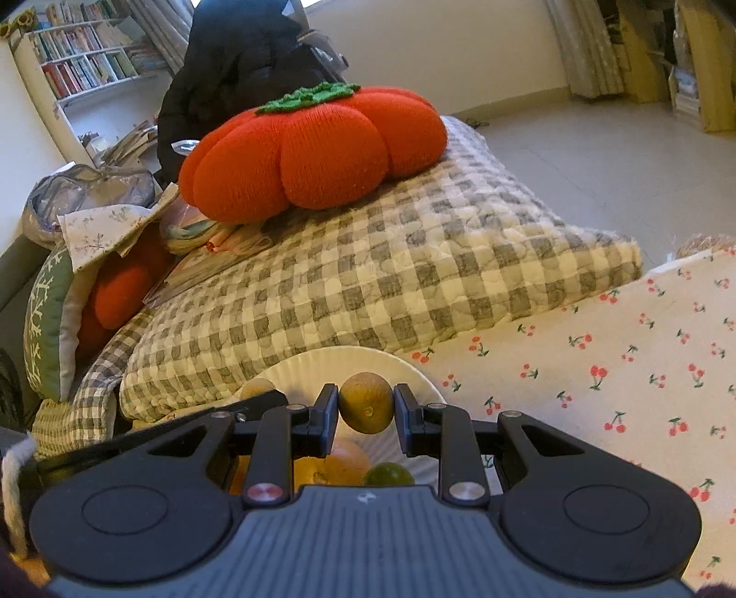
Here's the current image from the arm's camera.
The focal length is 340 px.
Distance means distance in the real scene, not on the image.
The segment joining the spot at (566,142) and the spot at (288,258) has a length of 1.49 m.
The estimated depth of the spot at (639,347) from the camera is 0.18 m.
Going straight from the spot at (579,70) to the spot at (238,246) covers 2.08 m.
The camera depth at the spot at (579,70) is 1.28 m.
